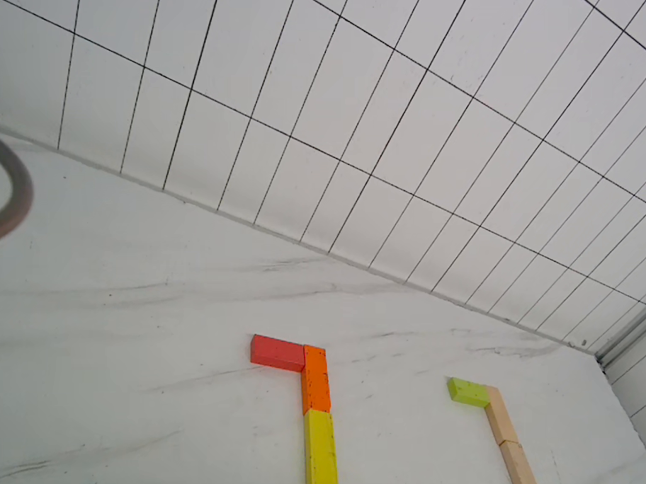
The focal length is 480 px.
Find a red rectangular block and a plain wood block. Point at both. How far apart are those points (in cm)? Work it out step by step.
Red rectangular block: pixel (274, 354), depth: about 53.8 cm
Plain wood block: pixel (496, 410), depth: about 68.1 cm
Offset in the image plane: about 30.1 cm
Depth offset = 68.1 - 53.8 = 14.3 cm
Total distance = sqrt(offset in the image plane^2 + depth offset^2) = sqrt(30.1^2 + 14.3^2) = 33.3 cm
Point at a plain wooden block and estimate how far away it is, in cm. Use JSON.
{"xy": [515, 460], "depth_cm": 62.8}
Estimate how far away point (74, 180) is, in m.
0.581
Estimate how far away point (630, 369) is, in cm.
99.5
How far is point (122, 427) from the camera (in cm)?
41.3
